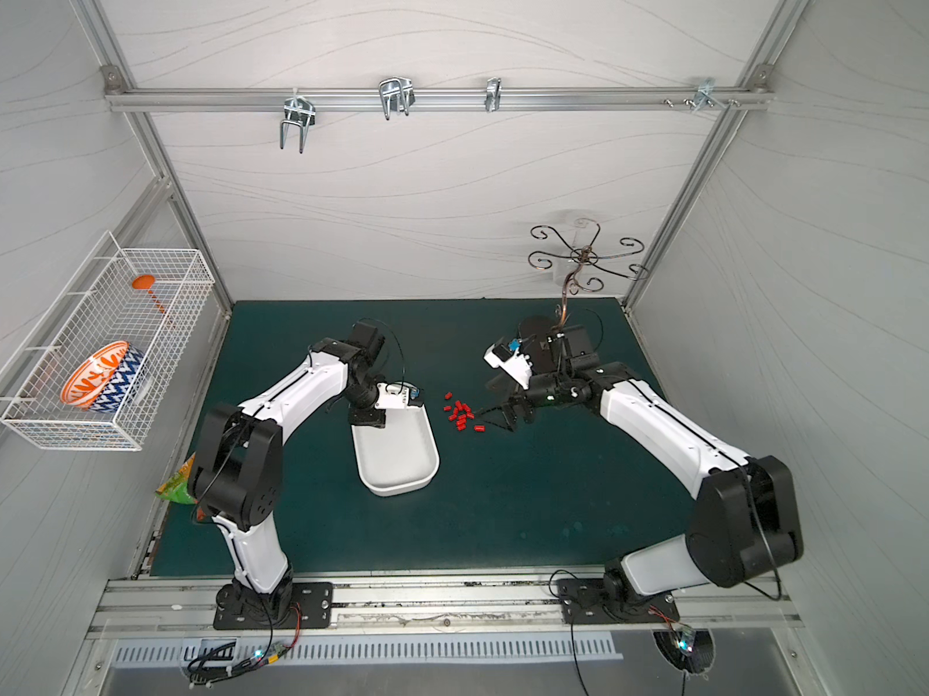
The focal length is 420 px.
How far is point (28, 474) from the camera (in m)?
0.619
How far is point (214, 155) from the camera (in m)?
0.916
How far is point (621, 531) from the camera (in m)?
0.836
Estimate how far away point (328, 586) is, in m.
0.765
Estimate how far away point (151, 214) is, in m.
0.864
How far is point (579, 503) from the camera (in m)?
0.870
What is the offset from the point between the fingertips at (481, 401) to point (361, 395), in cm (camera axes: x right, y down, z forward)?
-22.5, -1.9, -4.9
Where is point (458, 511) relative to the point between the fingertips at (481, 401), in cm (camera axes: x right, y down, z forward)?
-3.8, 23.0, 4.2
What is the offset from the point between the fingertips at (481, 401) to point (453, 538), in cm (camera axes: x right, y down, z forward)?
-5.1, 27.1, 1.4
